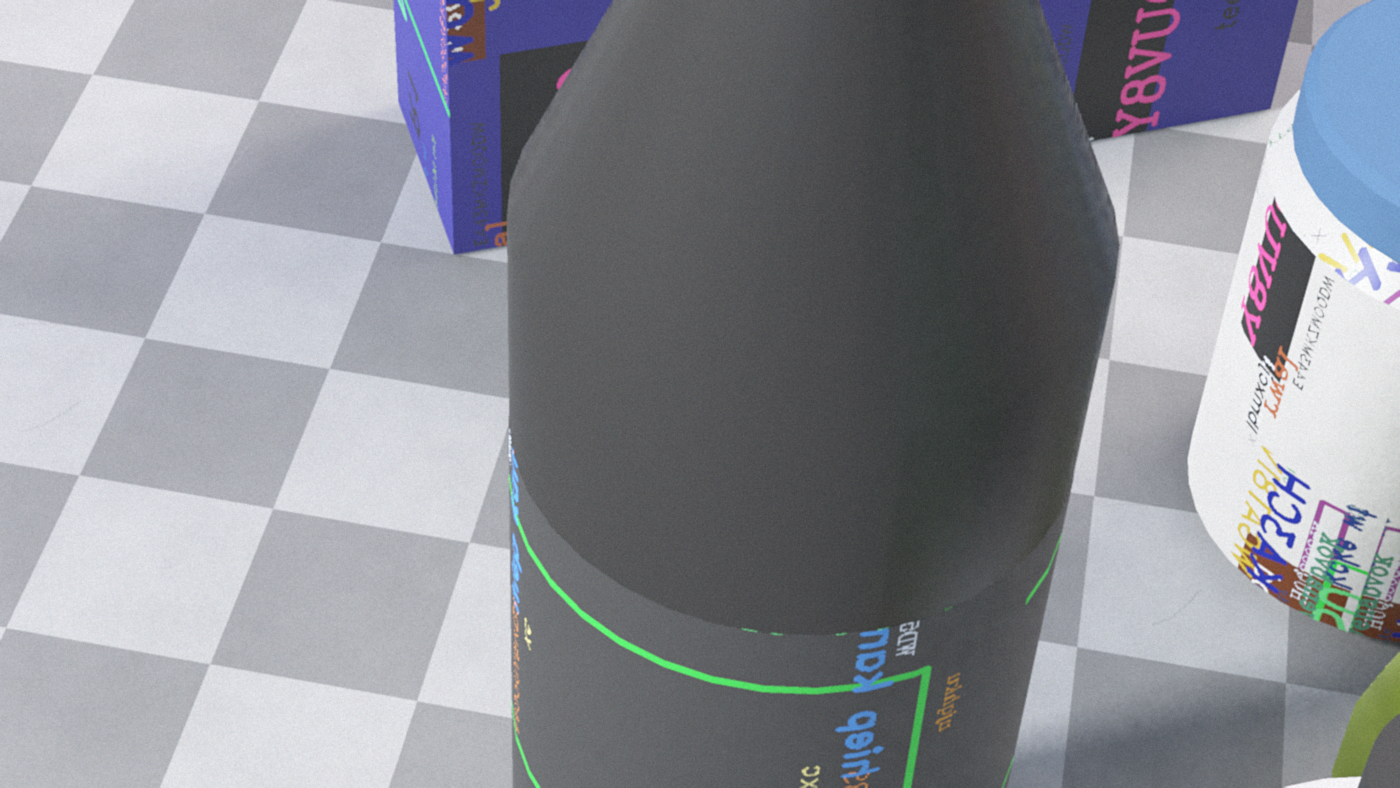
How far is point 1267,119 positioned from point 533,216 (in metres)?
0.36

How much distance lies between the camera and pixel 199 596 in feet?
1.71

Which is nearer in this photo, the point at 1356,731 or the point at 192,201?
the point at 1356,731

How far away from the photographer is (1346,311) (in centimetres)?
47.2

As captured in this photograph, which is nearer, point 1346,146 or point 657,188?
point 657,188

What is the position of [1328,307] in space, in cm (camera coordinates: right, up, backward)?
(11.3, 1.5, -47.5)

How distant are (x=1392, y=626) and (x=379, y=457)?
20.6 cm

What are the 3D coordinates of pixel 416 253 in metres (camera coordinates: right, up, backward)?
(-0.063, 0.031, -0.593)

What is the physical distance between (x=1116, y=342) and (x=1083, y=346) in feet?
0.89

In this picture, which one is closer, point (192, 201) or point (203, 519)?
point (203, 519)

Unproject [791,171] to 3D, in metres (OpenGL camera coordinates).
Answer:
(0.010, 0.024, -0.291)

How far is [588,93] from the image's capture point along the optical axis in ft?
1.01

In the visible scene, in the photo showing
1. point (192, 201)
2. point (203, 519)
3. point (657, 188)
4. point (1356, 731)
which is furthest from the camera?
point (192, 201)

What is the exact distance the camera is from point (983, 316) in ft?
0.99

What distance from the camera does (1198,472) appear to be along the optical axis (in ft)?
1.77

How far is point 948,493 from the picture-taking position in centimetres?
31.5

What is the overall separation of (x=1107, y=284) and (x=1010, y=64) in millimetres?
37

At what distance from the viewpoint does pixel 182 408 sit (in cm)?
55.6

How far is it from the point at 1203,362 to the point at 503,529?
160 mm

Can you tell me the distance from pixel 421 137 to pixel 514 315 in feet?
0.93

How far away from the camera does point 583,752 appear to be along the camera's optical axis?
1.194 feet

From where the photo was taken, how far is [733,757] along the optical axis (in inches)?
13.68

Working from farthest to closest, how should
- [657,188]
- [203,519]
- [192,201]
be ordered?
[192,201] → [203,519] → [657,188]
